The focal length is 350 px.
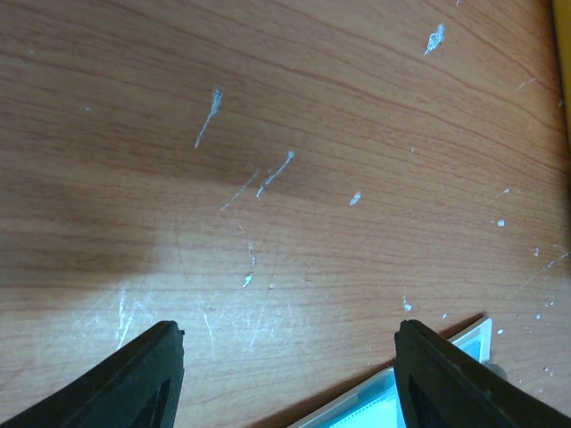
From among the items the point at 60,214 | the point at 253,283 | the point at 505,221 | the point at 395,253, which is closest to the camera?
the point at 60,214

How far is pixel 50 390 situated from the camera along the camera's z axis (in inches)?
4.33

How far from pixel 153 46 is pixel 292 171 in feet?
0.193

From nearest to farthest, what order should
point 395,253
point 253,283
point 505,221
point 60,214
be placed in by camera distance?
point 60,214
point 253,283
point 395,253
point 505,221

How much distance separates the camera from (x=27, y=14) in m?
0.084

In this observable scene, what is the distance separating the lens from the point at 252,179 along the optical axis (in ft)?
0.398

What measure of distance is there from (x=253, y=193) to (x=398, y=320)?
0.106 m

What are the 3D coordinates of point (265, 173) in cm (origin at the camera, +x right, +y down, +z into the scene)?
(-0.6, -1.5, 12.3)

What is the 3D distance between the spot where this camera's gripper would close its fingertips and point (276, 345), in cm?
5.4

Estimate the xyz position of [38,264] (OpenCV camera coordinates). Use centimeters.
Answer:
(-7.0, 1.4, 9.9)

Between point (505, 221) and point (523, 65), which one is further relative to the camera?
point (505, 221)

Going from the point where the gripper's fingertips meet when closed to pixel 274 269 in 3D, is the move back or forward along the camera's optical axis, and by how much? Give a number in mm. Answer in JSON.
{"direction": "forward", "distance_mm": 40}

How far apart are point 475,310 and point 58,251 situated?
212 millimetres

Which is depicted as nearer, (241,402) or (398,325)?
(241,402)

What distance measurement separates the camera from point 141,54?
97 mm

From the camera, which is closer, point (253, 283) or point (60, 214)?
point (60, 214)

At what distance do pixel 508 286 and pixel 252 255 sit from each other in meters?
0.174

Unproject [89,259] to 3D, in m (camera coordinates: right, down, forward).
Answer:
(-0.058, 0.014, 0.105)

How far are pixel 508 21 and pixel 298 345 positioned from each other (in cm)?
17.0

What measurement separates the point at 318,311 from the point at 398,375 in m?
0.057

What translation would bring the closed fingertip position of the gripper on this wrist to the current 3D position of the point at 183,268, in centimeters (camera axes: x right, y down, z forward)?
(-3.5, -1.7, 2.4)

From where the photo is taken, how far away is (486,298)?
20.5 cm

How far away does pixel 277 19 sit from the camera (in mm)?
110

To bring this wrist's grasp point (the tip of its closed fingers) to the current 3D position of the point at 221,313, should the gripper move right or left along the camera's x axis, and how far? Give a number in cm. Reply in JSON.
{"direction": "left", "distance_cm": 2.4}

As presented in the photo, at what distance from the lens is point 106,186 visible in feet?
0.333

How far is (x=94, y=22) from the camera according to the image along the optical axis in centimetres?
9.0

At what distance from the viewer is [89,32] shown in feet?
0.296
